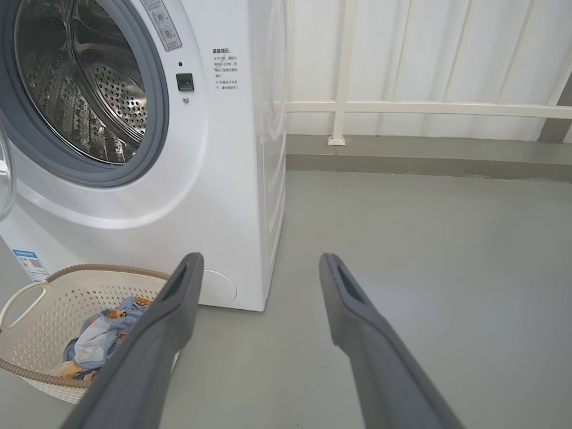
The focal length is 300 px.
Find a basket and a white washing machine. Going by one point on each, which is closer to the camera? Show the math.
Basket: pixel (86, 289), depth ~ 58.6 cm
White washing machine: pixel (192, 174), depth ~ 44.5 cm
Comparison: 44.5 < 58.6
Closer: white washing machine
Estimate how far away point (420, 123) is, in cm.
118.3
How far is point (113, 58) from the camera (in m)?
0.610
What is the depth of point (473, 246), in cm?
73.4
